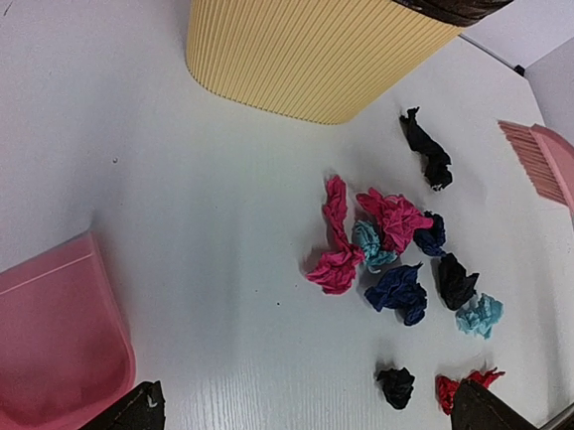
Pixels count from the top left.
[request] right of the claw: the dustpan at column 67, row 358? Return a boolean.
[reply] false
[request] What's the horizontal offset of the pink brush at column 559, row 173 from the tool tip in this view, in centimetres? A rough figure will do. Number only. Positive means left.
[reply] -24
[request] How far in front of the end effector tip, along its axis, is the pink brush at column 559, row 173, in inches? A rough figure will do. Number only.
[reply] 8
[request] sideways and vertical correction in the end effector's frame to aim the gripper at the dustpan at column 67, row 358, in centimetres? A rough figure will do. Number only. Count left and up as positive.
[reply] [17, -8]
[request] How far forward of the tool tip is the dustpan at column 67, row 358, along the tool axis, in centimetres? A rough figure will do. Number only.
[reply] 7
